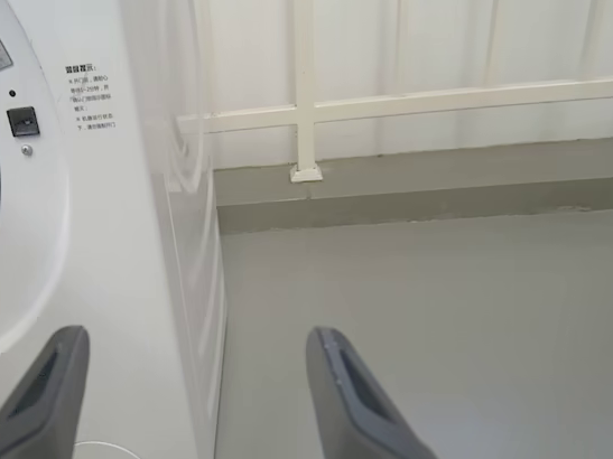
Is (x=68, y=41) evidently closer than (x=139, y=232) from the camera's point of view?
Yes

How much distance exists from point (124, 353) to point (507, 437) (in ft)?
1.549

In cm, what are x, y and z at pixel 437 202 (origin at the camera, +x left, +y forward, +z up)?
(-25.6, 122.4, 5.4)

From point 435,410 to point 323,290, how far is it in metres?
0.313

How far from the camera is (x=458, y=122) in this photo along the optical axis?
4.597 ft

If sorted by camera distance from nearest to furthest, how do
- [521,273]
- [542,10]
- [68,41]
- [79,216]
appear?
[68,41] < [79,216] < [521,273] < [542,10]

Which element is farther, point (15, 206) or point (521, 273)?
point (521, 273)

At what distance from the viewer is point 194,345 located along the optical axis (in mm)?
544

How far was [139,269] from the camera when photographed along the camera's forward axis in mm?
426

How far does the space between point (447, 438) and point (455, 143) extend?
871mm

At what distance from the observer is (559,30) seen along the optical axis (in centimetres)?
124.4

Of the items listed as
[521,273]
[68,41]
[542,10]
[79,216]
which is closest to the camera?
[68,41]

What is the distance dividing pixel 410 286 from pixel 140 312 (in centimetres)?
63.8

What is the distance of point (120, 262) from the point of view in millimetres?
422

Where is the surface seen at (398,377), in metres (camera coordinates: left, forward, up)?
(-0.119, 0.793, -0.203)

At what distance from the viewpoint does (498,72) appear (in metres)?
1.249

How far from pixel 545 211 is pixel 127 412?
0.996 meters

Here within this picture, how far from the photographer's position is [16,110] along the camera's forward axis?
37.6cm

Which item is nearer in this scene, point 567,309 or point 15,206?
point 15,206

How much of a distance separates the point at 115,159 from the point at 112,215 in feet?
0.150

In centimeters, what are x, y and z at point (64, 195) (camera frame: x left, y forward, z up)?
(18.7, 40.5, 2.7)

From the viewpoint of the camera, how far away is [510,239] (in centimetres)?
114.3

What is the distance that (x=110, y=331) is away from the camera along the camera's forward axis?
0.451 meters
